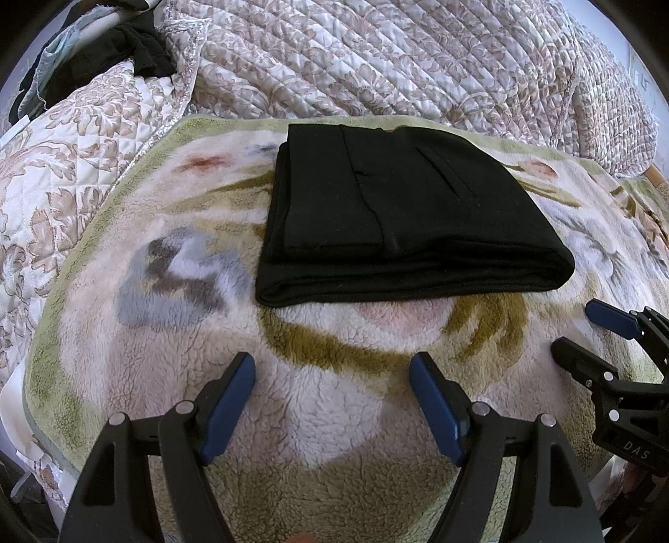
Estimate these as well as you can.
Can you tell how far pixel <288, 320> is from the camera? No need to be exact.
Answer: Along the camera's viewing axis, pixel <288, 320> is 13 cm out.
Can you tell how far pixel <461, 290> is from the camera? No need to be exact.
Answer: Along the camera's viewing axis, pixel <461, 290> is 13 cm out.
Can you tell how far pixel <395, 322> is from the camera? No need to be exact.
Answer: Along the camera's viewing axis, pixel <395, 322> is 13 cm out.
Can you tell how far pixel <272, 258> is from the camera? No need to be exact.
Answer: Along the camera's viewing axis, pixel <272, 258> is 14 cm out.
